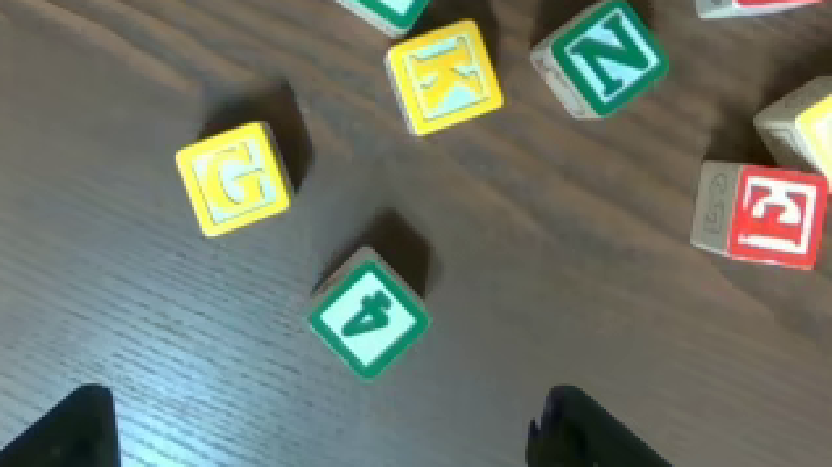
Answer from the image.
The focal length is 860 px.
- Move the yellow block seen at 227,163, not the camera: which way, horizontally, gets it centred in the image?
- right
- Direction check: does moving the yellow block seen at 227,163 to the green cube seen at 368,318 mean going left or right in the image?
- right
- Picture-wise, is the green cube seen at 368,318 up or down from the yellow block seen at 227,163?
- down
